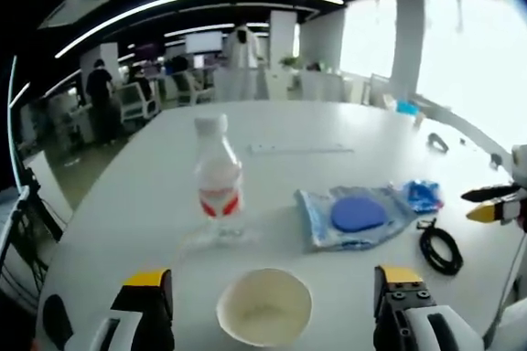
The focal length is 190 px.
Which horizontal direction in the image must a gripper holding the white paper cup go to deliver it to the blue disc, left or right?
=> right
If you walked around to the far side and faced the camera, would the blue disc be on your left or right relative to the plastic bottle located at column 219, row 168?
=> left
